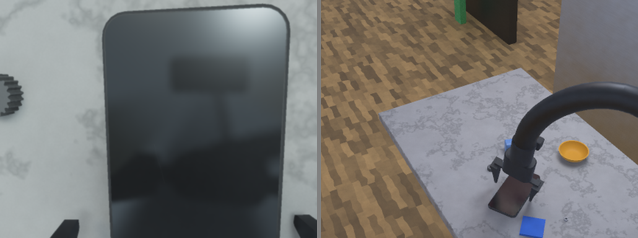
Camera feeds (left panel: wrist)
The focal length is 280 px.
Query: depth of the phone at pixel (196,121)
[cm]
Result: approximately 12.1 cm
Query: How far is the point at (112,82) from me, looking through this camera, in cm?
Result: approximately 12.5 cm
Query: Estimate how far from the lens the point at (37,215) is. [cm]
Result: approximately 15.1 cm
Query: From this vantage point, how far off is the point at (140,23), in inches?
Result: approximately 4.7 in
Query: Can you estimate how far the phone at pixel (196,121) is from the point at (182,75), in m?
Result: approximately 0.020 m
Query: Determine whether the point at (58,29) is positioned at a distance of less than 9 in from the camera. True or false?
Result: true
